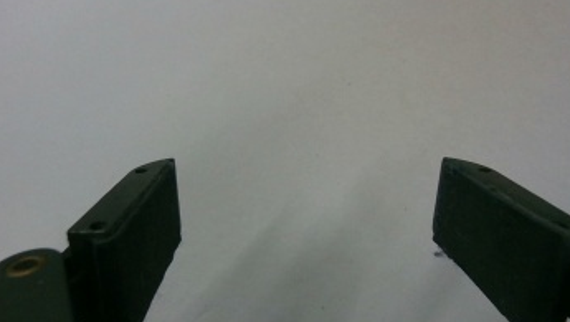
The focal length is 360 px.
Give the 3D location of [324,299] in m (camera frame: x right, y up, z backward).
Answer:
(0.014, -0.049, -0.126)

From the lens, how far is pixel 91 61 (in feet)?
0.635

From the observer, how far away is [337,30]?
0.195 metres

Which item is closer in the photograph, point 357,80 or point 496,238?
point 496,238

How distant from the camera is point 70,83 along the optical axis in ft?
0.610

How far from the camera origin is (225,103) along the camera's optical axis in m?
0.173

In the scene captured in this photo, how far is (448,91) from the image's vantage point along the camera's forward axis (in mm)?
170

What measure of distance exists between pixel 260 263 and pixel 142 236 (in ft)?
0.220

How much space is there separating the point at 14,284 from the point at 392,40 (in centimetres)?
18.6

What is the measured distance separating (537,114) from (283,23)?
13.3 centimetres

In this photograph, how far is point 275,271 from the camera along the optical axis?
5.19 inches

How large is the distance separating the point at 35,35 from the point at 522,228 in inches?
10.07

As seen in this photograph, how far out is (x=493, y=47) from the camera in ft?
0.599

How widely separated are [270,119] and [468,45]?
110 mm

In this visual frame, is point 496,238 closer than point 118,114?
Yes

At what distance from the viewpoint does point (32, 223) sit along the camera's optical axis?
14.6cm

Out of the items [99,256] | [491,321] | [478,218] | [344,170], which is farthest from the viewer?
[344,170]

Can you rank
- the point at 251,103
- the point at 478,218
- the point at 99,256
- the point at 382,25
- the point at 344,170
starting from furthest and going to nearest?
the point at 382,25 → the point at 251,103 → the point at 344,170 → the point at 478,218 → the point at 99,256

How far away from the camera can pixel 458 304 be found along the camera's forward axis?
12.4cm

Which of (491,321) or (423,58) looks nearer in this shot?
(491,321)

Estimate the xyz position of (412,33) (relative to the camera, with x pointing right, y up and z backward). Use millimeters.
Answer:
(68, 68, -190)

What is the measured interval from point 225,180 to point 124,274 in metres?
0.087

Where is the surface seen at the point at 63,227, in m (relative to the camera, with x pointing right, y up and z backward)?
(-0.091, -0.027, -0.145)
